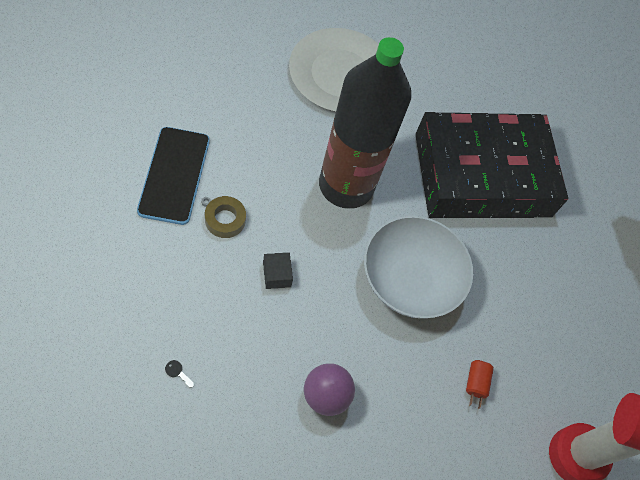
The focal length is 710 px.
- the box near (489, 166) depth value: 108 cm.
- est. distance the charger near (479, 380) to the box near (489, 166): 32 cm.
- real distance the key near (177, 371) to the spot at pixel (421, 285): 37 cm.
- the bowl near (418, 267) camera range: 105 cm.
